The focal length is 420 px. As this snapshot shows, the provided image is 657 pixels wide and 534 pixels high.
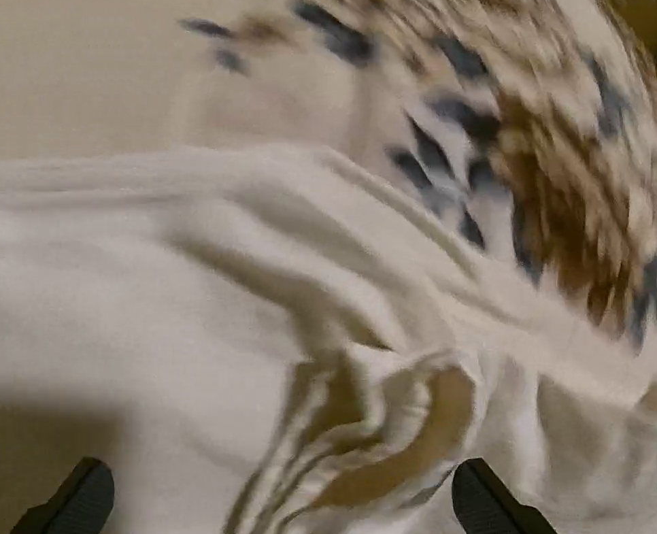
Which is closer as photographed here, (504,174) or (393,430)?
(393,430)

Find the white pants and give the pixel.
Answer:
(74,320)

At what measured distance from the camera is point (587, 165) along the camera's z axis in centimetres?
23.6

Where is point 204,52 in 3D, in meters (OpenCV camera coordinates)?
(-0.049, -0.094, 0.157)

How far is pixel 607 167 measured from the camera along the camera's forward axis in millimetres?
248

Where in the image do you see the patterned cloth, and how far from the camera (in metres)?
(40, 62), 0.129 metres

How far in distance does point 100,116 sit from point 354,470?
0.529 ft

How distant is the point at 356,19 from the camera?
195 millimetres

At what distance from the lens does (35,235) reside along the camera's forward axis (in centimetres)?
11.5

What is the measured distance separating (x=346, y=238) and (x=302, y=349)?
0.04m

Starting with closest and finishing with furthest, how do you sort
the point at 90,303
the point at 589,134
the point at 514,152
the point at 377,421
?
the point at 90,303, the point at 377,421, the point at 514,152, the point at 589,134

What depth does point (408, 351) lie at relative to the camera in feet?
0.49

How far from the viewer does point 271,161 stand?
15.1 cm

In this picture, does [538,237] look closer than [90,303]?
No

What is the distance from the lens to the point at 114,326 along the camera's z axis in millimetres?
119

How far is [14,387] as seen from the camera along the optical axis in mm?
103

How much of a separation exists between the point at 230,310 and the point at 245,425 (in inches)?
1.51

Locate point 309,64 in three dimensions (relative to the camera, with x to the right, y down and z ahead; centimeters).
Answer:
(-0.6, -9.2, 17.2)

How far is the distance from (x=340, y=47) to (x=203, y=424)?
175mm
